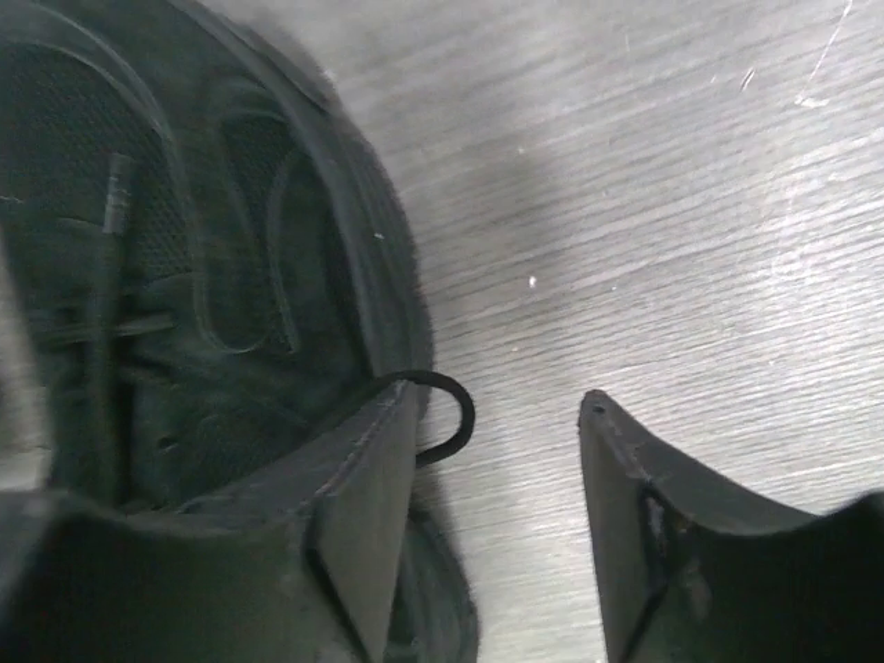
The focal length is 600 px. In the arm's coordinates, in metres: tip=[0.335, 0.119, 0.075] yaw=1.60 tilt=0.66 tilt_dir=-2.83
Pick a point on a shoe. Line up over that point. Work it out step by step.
Shoe: pixel (205, 234)
Where the gripper would land: (533, 342)
Offset right in the image ≈ -0.070 m
Offset up in the image ≈ 0.040 m
Image right, in the arm's axes = (cos(yaw), sin(yaw)) = (cos(1.60), sin(1.60)) = (-0.029, 1.000)
Image up, in the arm's axes = (-sin(yaw), cos(yaw)) = (-1.000, -0.029)
Move = offset right × image right + offset up × image up = -0.070 × (-0.029, 1.000) + 0.040 × (-1.000, -0.029) = (-0.038, -0.071) m
Goal = tip + move = (0.335, 0.119) + (-0.038, -0.071) = (0.297, 0.048) m
Length of the move = √((-0.038)² + (-0.071)²) = 0.081 m
Already lined up (within 0.02 m)? 0.081 ≥ 0.02, so no
